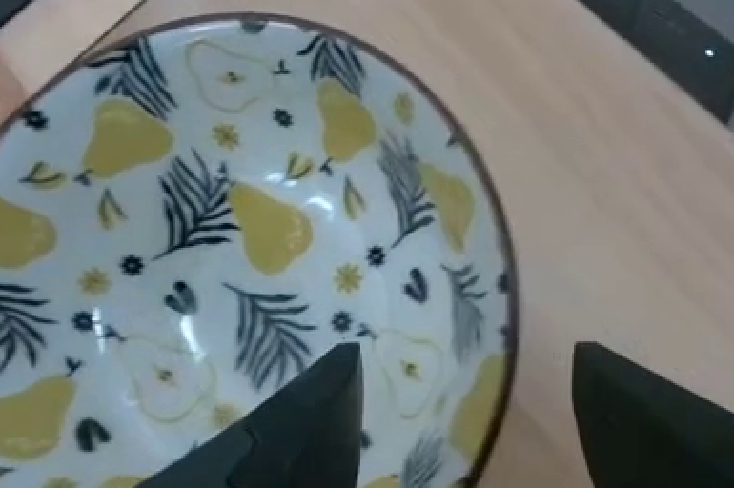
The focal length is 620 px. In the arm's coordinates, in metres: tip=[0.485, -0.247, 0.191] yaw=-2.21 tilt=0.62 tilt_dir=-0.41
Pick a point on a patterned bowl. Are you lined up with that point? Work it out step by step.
Patterned bowl: pixel (225, 214)
Going straight down, the gripper lands at: (469, 362)
Gap right in the picture ≈ -0.065 m
Gap up in the picture ≈ 0.042 m
Picture right, in the arm's axes = (cos(yaw), sin(yaw)) = (cos(-2.21), sin(-2.21)) = (-0.597, -0.803)
Picture up, in the arm's axes = (-sin(yaw), cos(yaw)) = (0.803, -0.597)
Move = gap right * picture right + gap up * picture up = -0.065 * (-0.597, -0.803) + 0.042 * (0.803, -0.597) = (0.073, 0.027) m
New position = tip + move = (0.485, -0.247) + (0.073, 0.027) = (0.558, -0.220) m
Distance to move = sqrt(0.073^2 + 0.027^2) = 0.078 m
Lined up (within 0.02 m)? 0.078 >= 0.02, so no
